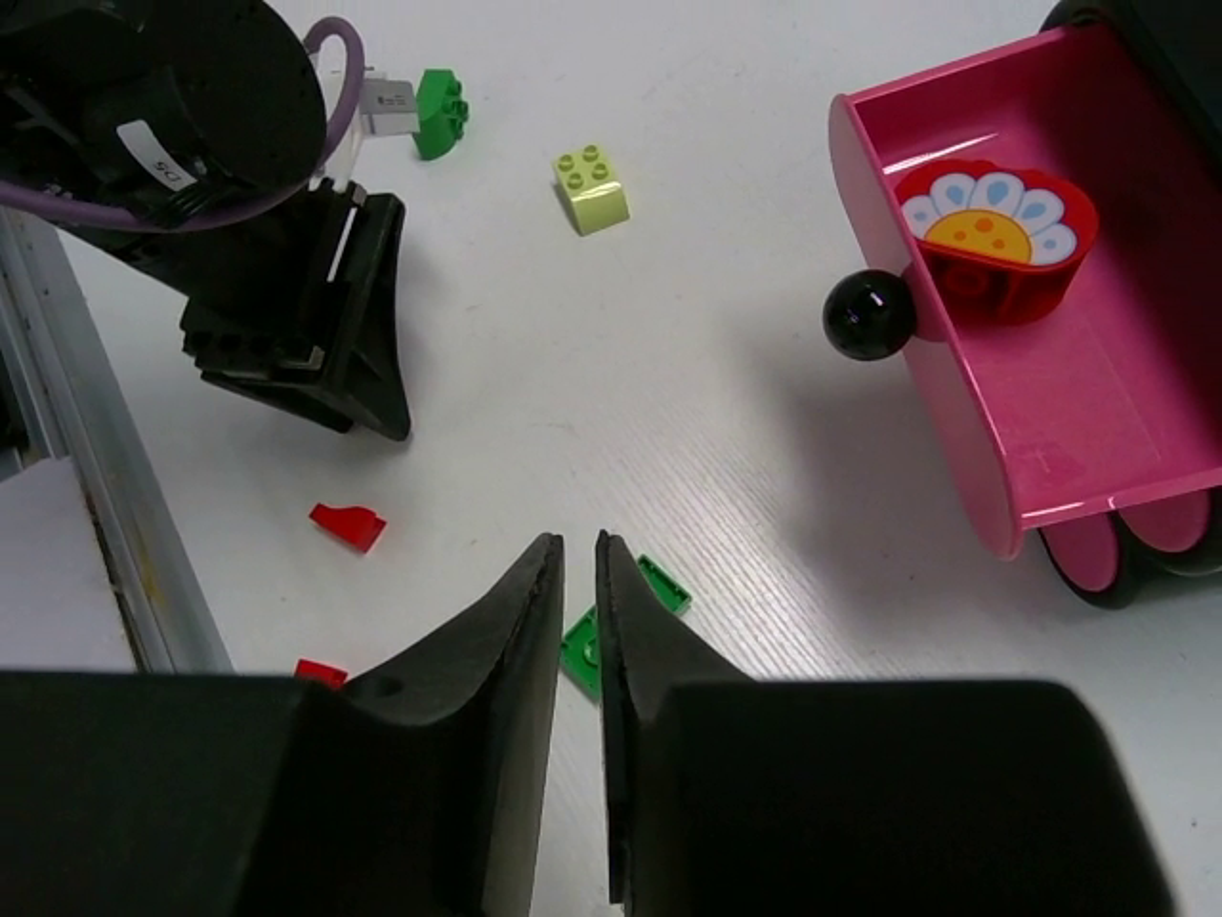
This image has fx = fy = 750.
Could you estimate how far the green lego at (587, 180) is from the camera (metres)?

I'd estimate 0.447 m.

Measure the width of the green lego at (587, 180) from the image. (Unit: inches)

1.3 in, roughly.

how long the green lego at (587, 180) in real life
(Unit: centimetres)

5.0 cm or so.

